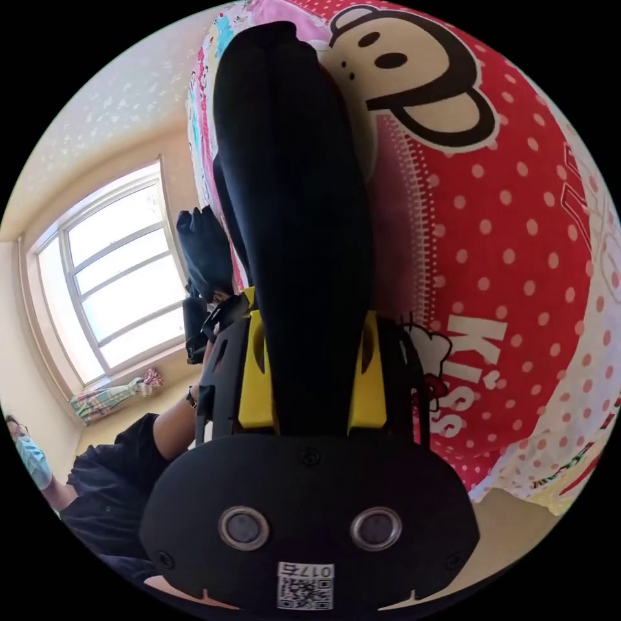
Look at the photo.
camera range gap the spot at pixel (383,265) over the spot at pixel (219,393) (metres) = 0.037
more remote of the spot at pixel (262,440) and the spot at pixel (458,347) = spot at pixel (458,347)
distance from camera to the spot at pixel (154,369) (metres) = 1.195
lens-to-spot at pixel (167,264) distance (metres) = 1.181
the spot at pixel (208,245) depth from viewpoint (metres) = 0.522
